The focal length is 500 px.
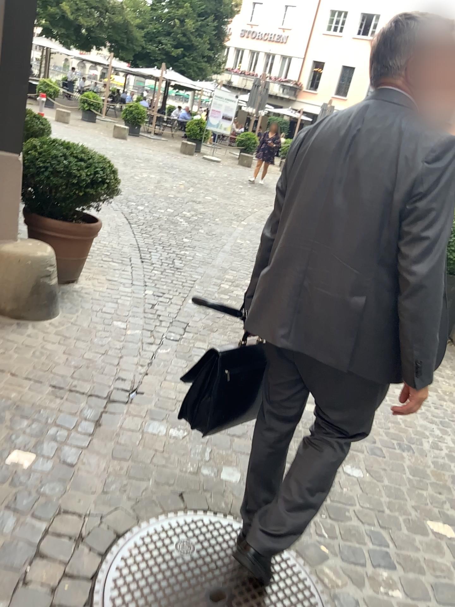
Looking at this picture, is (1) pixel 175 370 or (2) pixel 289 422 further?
(1) pixel 175 370

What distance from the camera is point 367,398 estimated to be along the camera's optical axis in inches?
56.5

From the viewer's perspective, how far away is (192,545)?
5.46 feet

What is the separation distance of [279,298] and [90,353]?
1729 mm

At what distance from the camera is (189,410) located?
5.35 feet

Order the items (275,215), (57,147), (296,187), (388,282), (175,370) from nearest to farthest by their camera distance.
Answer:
(388,282)
(296,187)
(275,215)
(175,370)
(57,147)

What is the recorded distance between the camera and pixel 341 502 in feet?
6.78

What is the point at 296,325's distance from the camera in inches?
55.7

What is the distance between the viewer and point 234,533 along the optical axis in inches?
67.4

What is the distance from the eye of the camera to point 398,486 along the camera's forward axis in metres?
2.25

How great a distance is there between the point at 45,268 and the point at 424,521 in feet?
7.73

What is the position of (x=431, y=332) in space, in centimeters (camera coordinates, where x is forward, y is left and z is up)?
(117, -48, -8)

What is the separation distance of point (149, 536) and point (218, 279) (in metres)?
3.08

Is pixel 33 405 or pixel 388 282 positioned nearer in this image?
pixel 388 282

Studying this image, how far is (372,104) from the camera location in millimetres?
1264

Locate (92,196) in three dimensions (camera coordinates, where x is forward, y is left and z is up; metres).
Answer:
(3.54, 0.94, 0.70)

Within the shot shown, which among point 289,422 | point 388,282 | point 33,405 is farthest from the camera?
point 33,405

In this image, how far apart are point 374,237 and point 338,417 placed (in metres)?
0.57

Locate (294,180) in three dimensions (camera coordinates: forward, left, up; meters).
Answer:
(1.37, -0.18, 0.32)

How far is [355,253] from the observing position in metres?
1.25

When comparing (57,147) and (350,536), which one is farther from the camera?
(57,147)

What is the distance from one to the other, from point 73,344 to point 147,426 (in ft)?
2.76

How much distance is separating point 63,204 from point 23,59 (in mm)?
1055
